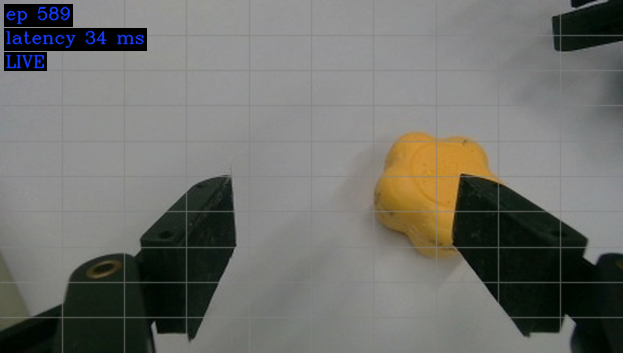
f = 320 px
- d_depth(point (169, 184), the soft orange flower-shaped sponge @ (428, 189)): 0.036 meters
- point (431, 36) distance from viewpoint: 0.270 meters
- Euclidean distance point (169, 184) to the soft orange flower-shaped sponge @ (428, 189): 0.140 meters
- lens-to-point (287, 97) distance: 0.224 meters
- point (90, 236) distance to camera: 0.165 meters
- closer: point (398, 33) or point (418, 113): point (418, 113)
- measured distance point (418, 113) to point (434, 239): 0.107 meters
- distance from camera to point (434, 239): 0.144 meters
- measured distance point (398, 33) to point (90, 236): 0.266 meters
